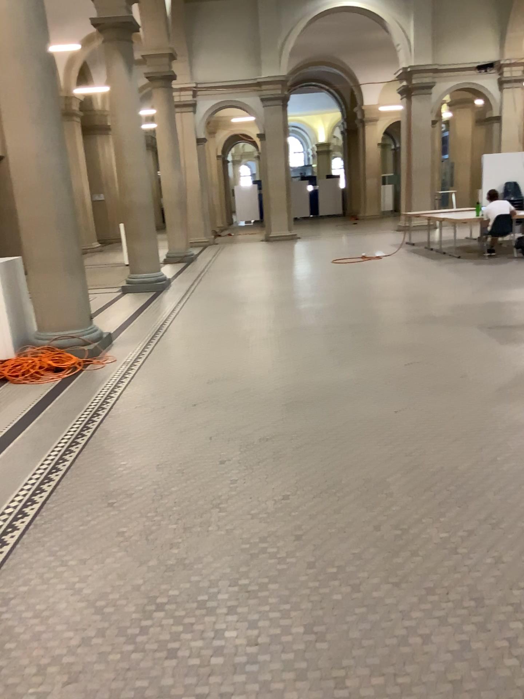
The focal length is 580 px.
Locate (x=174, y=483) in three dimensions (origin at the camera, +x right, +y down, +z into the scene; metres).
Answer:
(-0.47, 0.76, 3.12)

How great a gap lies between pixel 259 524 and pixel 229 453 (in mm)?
798

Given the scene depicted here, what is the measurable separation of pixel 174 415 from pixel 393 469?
5.42 ft

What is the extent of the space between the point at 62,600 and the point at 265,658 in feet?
2.83

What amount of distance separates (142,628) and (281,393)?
2458mm

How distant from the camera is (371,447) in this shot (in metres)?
3.39

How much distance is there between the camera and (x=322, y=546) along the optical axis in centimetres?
249

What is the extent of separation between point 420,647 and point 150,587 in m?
1.05

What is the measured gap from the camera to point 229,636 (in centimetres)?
202

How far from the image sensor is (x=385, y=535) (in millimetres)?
2531

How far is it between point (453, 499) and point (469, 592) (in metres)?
0.66

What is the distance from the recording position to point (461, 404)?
3.94m

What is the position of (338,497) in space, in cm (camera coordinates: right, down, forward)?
(39, 77, 287)

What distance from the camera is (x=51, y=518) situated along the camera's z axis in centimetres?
286

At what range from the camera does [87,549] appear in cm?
259

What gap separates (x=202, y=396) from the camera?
443cm

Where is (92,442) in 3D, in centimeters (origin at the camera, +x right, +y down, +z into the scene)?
(-108, 65, 371)

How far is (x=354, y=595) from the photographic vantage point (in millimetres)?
2176
